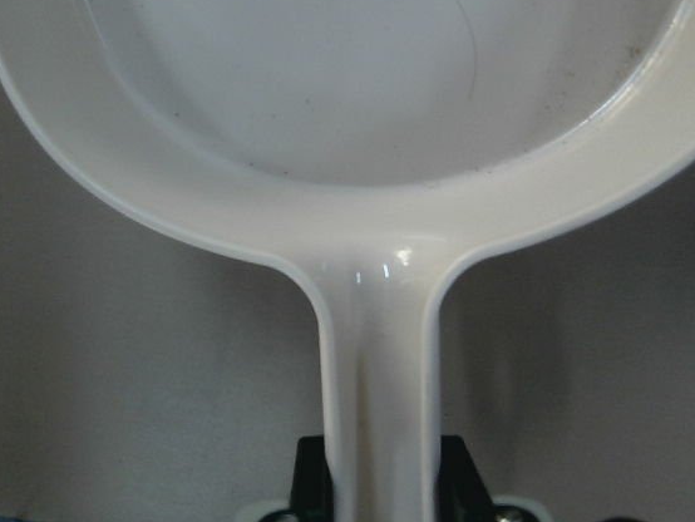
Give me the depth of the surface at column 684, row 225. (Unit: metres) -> 0.20 metres
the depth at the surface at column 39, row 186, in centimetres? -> 23 centimetres
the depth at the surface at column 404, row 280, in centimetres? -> 15 centimetres
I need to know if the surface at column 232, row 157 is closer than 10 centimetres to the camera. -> no
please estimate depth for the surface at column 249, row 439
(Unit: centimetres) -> 23 centimetres
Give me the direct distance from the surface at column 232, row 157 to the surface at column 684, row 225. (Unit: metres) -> 0.15 metres
